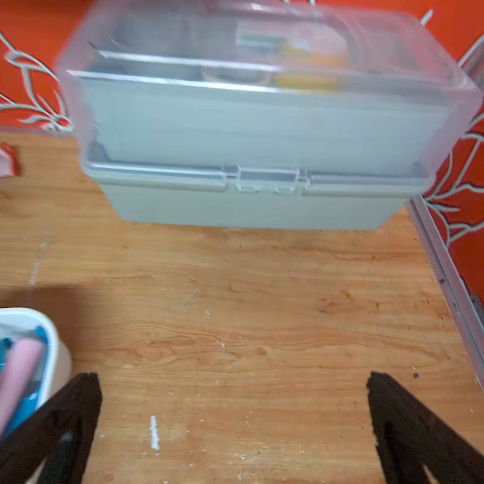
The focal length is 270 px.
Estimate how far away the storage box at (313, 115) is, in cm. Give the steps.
Actual span ≈ 41.3 cm
Opposite edges: (69, 108), (469, 120)
Span in pixels = √((469 - 69)² + (120 - 108)²) = 400 px
Depth = focal length × actual span / span in pixels = 270 × 41.3 / 400 = 27.9 cm
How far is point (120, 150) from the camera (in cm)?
32.0
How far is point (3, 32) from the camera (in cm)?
40.5
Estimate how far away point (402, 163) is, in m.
0.326
